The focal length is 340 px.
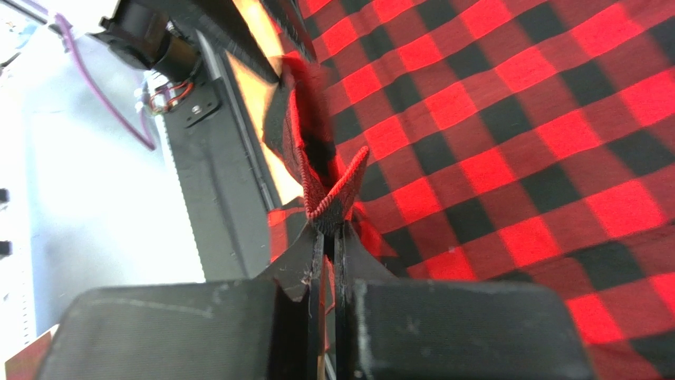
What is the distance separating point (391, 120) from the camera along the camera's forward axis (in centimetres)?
39.6

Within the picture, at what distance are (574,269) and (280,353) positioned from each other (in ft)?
1.14

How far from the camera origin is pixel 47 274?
55.9 centimetres

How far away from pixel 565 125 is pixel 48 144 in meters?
0.83

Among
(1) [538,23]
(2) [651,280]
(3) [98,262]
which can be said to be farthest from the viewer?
(3) [98,262]

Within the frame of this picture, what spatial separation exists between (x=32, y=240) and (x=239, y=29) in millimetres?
669

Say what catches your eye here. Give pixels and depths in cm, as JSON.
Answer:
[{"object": "shirt", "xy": [514, 119], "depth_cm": 34.4}]

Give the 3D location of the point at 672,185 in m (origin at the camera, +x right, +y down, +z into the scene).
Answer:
(0.288, -0.003, 0.287)

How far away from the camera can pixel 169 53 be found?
474 millimetres

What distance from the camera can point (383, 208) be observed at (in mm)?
377

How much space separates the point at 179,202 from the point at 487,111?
0.41m

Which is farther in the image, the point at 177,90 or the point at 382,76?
the point at 177,90

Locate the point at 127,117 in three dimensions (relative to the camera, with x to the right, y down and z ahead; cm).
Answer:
(-34.5, -12.0, 56.6)

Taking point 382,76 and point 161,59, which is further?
point 161,59

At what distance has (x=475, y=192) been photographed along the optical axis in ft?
1.13

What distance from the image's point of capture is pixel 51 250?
1.863 ft

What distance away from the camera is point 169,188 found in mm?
496

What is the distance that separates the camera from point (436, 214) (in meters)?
0.35
